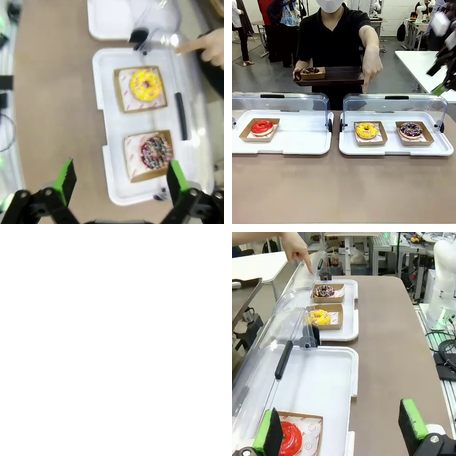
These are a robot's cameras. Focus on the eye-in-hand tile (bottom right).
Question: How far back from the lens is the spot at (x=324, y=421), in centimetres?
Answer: Measured from the camera, the spot at (x=324, y=421) is 50.7 centimetres away.

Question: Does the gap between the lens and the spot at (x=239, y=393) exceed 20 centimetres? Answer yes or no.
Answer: Yes.

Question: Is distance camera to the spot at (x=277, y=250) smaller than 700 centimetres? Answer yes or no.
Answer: Yes.

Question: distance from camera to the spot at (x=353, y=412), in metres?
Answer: Looking through the camera, the spot at (x=353, y=412) is about 0.529 metres away.

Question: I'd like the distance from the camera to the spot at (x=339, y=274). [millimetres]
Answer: The estimated depth of the spot at (x=339, y=274) from the camera is 2616 millimetres.

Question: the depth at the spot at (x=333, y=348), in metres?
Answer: The range from the camera to the spot at (x=333, y=348) is 0.669 metres.

